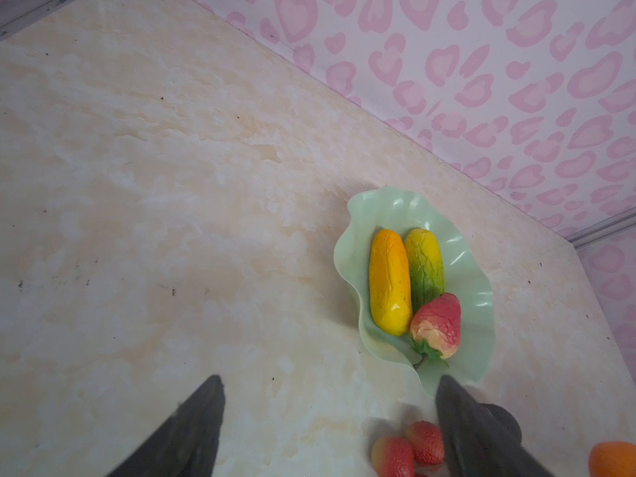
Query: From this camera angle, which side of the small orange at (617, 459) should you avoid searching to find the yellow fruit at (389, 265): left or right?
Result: Right.
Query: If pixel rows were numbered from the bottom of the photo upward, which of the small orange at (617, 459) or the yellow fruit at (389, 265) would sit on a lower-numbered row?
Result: The small orange.
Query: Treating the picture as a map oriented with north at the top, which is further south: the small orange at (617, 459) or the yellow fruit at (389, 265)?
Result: The small orange.
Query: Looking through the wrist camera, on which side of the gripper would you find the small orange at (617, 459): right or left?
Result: Right.
